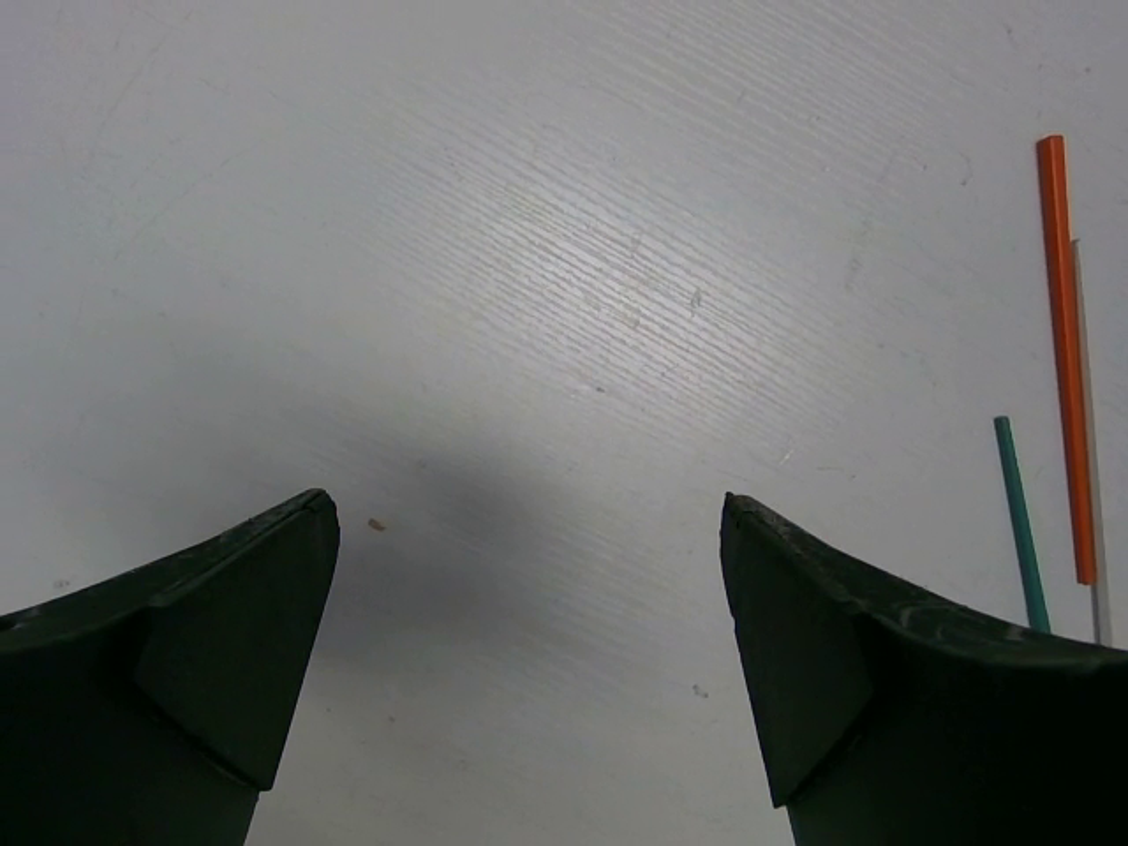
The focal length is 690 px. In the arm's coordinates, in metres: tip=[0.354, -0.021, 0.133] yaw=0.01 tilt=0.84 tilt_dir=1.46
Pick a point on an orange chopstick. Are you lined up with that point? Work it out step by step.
Orange chopstick: at (1051, 148)
Going straight down, the gripper lands at: (498, 457)
Offset right in the image: about 0.217 m
Offset up in the image: about 0.122 m
Image right, in the arm's axes = (cos(yaw), sin(yaw)) = (cos(0.01), sin(0.01)) = (1.000, 0.010)
Image up, in the arm's axes = (-sin(yaw), cos(yaw)) = (-0.010, 1.000)
Move = offset right * image right + offset up * image up = 0.217 * (1.000, 0.010) + 0.122 * (-0.010, 1.000) = (0.216, 0.124) m
New position = tip + move = (0.354, -0.021) + (0.216, 0.124) = (0.570, 0.103) m
Length of the move = sqrt(0.216^2 + 0.124^2) = 0.249 m
Lined up (within 0.02 m)? 0.249 >= 0.02, so no
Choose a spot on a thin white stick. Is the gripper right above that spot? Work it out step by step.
Thin white stick: at (1102, 612)
Going straight down, the gripper lands at: (498, 457)
Offset right in the image: about 0.260 m
Offset up in the image: about -0.070 m
Image right, in the arm's axes = (cos(yaw), sin(yaw)) = (cos(0.01), sin(0.01)) = (1.000, 0.010)
Image up, in the arm's axes = (-sin(yaw), cos(yaw)) = (-0.010, 1.000)
Move = offset right * image right + offset up * image up = 0.260 * (1.000, 0.010) + (-0.070) * (-0.010, 1.000) = (0.261, -0.067) m
New position = tip + move = (0.354, -0.021) + (0.261, -0.067) = (0.615, -0.088) m
Length of the move = sqrt(0.261^2 + (-0.067)^2) = 0.269 m
Lined up (within 0.02 m)? 0.269 >= 0.02, so no
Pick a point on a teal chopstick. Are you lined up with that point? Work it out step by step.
Teal chopstick: at (1019, 519)
Going straight down, the gripper lands at: (498, 457)
Offset right in the image: about 0.218 m
Offset up in the image: about -0.027 m
Image right, in the arm's axes = (cos(yaw), sin(yaw)) = (cos(0.01), sin(0.01)) = (1.000, 0.010)
Image up, in the arm's axes = (-sin(yaw), cos(yaw)) = (-0.010, 1.000)
Move = offset right * image right + offset up * image up = 0.218 * (1.000, 0.010) + (-0.027) * (-0.010, 1.000) = (0.218, -0.025) m
New position = tip + move = (0.354, -0.021) + (0.218, -0.025) = (0.572, -0.046) m
Length of the move = sqrt(0.218^2 + (-0.025)^2) = 0.219 m
Lined up (within 0.02 m)? 0.219 >= 0.02, so no
